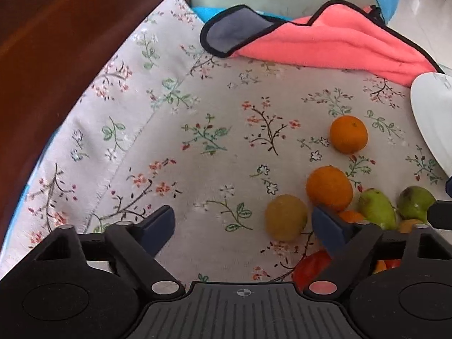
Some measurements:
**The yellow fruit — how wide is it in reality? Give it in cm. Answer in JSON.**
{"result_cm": 2.8}

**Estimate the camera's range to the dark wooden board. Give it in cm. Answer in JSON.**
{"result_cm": 14.3}

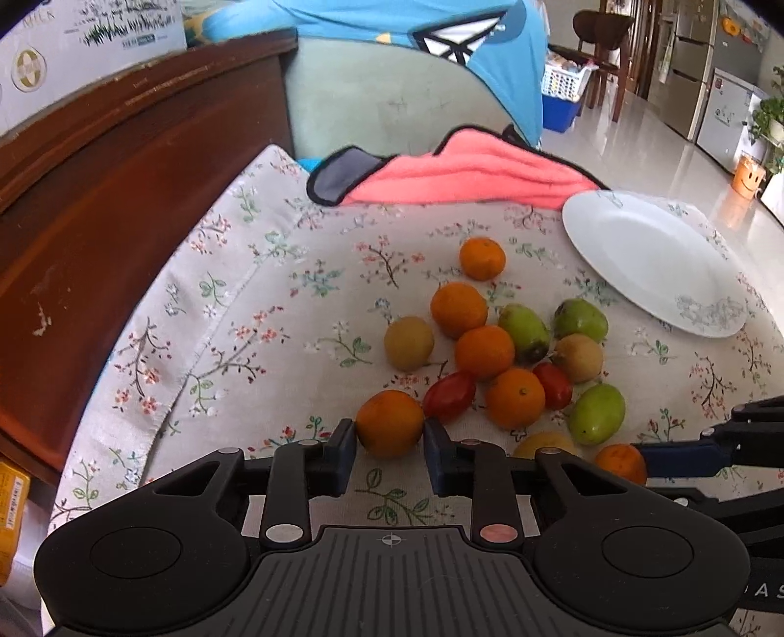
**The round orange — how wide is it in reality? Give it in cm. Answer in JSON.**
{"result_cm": 3.0}

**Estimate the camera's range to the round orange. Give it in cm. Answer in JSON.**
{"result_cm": 14.7}

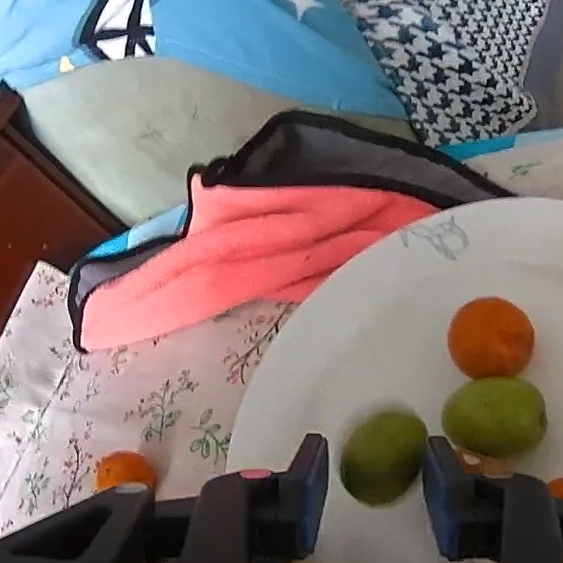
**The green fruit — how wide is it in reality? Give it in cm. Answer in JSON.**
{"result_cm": 3.5}

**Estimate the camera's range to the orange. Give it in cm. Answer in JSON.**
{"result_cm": 19.6}

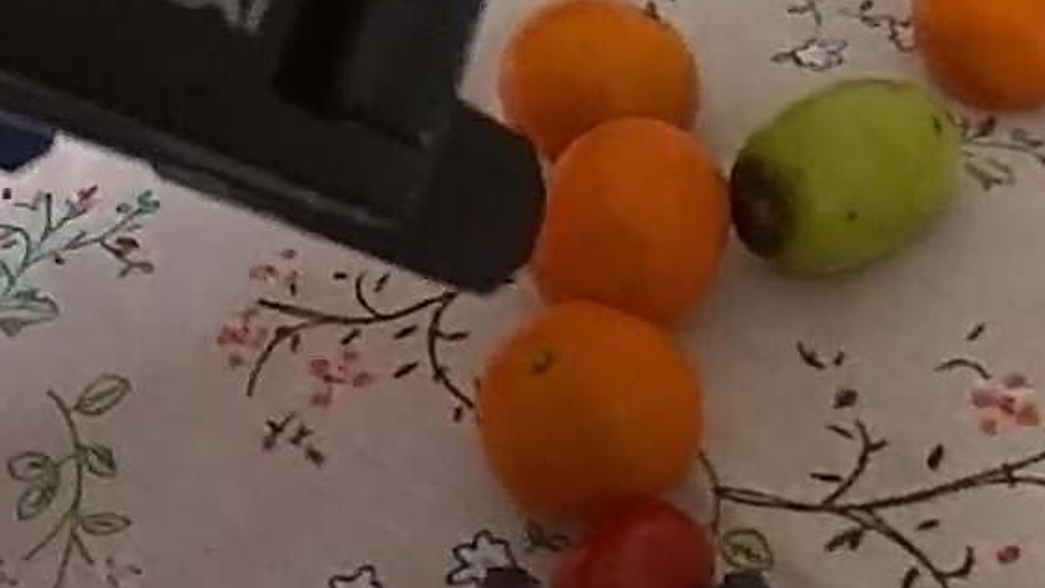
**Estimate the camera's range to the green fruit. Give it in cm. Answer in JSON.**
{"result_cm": 19.8}

